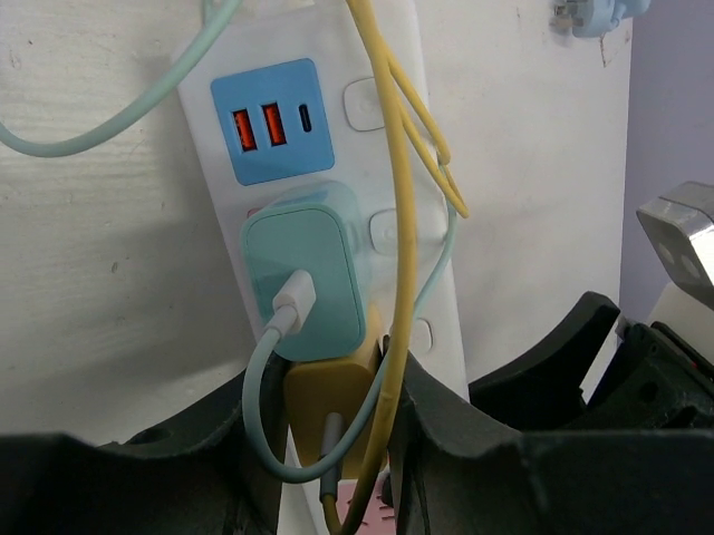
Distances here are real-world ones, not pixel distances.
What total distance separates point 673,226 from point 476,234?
0.480 ft

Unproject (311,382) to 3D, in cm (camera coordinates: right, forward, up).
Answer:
(-1.4, 11.7, -3.0)

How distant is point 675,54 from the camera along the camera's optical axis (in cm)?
49.8

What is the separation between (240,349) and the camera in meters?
0.183

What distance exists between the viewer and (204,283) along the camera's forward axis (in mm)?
169

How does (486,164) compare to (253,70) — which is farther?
(486,164)

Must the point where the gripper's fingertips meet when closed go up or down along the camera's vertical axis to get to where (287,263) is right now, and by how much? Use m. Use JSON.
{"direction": "up", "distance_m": 0.026}

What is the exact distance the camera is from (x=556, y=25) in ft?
1.146

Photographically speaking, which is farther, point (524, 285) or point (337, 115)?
point (524, 285)

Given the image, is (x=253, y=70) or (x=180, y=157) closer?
(x=253, y=70)

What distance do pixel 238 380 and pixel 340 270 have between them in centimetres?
3.6

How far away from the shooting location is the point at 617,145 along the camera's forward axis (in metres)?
0.482

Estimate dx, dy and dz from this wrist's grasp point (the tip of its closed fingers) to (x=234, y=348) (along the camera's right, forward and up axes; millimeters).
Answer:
(-46, 33, -8)

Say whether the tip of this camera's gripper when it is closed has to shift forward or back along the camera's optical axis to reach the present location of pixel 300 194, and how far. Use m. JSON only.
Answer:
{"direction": "back", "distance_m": 0.029}

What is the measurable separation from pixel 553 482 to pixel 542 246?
37.0cm

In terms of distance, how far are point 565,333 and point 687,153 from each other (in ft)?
1.482

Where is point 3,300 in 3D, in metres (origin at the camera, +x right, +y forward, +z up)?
(-0.107, 0.127, -0.009)

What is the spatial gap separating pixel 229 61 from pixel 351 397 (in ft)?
0.331

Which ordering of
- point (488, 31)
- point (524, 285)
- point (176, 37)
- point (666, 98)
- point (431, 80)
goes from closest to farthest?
point (176, 37) < point (431, 80) < point (488, 31) < point (524, 285) < point (666, 98)

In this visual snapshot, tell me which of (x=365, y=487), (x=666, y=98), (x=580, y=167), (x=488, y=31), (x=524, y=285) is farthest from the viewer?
(x=666, y=98)

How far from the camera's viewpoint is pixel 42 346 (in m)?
0.135

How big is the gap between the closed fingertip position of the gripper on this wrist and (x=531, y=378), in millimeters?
109

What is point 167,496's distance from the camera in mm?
51

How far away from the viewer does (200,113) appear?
130 mm

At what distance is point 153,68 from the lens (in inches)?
5.84

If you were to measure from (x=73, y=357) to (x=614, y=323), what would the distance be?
0.720 ft

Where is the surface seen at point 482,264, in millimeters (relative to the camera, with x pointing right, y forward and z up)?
(84, 308, 5)
